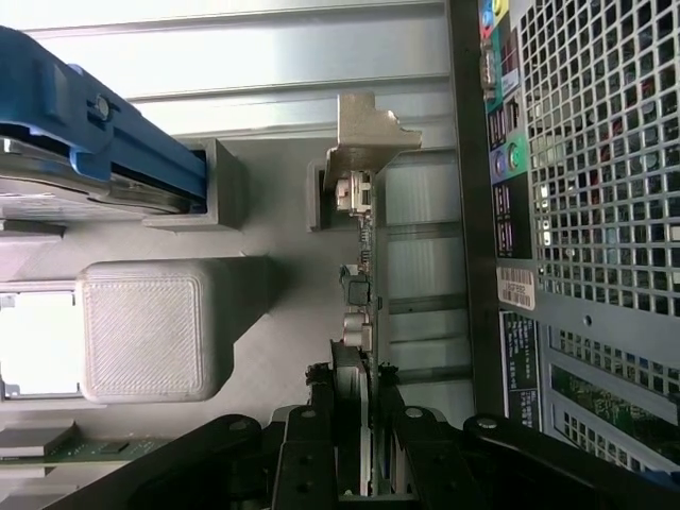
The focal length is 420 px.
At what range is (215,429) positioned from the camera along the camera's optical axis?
97 mm

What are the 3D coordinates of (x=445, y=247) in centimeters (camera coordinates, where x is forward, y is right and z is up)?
(22.8, 5.8, 0.7)

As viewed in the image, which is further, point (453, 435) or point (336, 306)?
point (336, 306)

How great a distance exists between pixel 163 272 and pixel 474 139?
0.17 metres

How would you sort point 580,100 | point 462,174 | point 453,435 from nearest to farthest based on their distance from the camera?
1. point 453,435
2. point 580,100
3. point 462,174

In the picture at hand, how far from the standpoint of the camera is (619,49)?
11.5 cm

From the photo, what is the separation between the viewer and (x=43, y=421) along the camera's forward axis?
21.8 cm

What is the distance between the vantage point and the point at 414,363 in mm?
231

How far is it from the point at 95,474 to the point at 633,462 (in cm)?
25.2

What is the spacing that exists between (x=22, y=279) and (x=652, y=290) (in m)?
0.27

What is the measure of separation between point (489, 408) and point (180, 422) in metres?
0.16

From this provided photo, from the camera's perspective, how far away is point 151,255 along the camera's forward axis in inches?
8.70

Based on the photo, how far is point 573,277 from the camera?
0.482 ft

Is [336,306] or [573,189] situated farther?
[336,306]

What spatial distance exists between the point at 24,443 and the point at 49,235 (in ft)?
0.34

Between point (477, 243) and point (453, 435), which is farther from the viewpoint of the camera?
point (477, 243)

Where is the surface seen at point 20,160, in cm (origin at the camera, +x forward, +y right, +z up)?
(8.8, -6.7, 2.1)

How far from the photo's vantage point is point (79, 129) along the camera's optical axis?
88mm

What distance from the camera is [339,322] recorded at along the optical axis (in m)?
0.22

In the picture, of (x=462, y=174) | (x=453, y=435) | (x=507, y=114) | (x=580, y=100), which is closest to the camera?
(x=453, y=435)

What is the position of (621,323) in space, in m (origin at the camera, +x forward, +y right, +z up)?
(0.124, 0.084, -0.019)

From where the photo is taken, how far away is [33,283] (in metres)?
0.21

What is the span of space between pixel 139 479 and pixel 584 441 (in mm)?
181
